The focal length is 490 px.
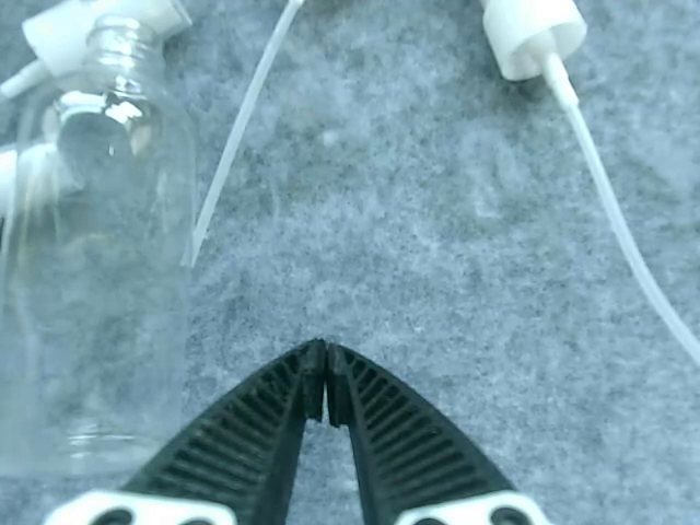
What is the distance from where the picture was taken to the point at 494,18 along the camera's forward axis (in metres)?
0.131

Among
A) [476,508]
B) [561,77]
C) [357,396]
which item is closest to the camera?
[476,508]

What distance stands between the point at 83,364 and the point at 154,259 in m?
0.033

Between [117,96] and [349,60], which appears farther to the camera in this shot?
[349,60]

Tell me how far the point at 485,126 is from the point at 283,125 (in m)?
0.058

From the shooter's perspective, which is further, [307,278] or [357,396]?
[307,278]

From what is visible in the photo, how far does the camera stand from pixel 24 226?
13.5cm

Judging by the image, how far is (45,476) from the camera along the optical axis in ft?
0.436

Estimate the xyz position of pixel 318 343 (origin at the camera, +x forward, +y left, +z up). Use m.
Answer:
(0.125, 0.011, -0.021)

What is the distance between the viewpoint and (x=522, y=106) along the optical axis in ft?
0.461

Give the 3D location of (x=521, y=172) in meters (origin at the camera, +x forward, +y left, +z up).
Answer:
(0.138, -0.044, 0.025)

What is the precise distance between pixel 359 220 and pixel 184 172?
53 millimetres

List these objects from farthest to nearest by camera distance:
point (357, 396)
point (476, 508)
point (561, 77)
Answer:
point (561, 77), point (357, 396), point (476, 508)

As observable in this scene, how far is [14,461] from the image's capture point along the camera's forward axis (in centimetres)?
13.3

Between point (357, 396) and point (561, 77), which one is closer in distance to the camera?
point (357, 396)

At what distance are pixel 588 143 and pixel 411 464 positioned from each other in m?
0.102

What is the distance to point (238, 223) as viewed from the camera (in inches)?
5.52

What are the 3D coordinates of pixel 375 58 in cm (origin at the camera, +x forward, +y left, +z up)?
(14.5, -0.4, 6.0)

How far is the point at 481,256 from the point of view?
13.5 centimetres

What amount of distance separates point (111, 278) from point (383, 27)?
0.106 meters

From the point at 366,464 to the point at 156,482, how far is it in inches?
1.37

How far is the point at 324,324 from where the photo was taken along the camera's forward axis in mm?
135

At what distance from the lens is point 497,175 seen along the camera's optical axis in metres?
0.138
